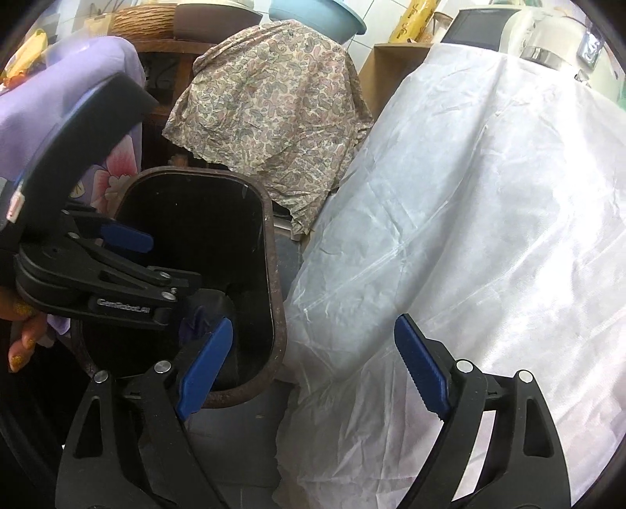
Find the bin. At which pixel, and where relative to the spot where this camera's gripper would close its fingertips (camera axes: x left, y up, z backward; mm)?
[273,250], offset (44, 40, -132)

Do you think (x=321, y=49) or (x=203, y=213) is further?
(x=321, y=49)

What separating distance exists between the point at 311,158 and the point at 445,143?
1.656 feet

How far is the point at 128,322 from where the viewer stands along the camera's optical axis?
8.7 centimetres

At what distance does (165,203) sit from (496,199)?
16.52 inches

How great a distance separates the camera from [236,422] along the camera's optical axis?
1.606 ft

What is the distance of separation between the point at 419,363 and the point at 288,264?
84.0 centimetres

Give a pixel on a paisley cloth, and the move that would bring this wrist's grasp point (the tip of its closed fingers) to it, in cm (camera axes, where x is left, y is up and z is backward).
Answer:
(273,102), offset (10.9, 45.5, -43.7)

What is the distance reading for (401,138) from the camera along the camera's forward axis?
33.7 centimetres

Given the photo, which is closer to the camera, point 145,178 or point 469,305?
point 469,305

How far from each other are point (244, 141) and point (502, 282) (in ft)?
2.355

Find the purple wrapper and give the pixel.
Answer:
[195,319]

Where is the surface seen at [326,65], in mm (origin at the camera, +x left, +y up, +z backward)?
(-39, 512, -510)

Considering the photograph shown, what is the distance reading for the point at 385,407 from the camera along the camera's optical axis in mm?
197

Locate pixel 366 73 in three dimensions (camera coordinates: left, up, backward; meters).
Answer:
(-0.241, 0.802, -0.832)

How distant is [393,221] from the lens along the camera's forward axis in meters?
0.342

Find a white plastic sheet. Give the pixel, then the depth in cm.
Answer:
(469, 234), 18.6 cm

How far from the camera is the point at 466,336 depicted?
0.148 meters

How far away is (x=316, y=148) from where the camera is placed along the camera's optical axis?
2.275 ft

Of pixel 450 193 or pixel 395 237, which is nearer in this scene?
pixel 450 193

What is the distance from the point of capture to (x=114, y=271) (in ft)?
0.295
